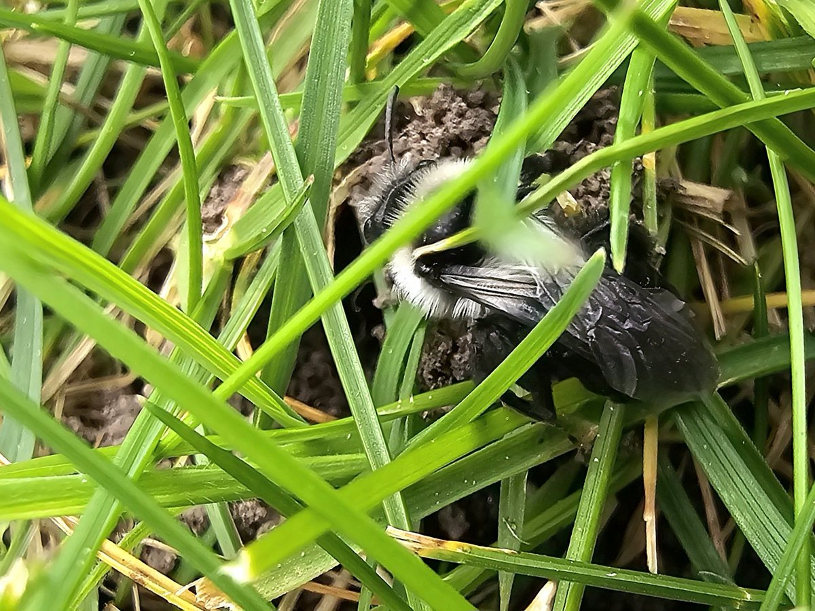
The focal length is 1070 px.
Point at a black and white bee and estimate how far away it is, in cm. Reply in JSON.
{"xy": [524, 292], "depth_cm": 4.0}
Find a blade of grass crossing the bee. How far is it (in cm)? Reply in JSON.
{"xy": [500, 374], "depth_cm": 3.7}
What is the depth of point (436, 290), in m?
0.044
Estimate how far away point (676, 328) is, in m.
0.039
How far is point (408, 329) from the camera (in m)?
0.045
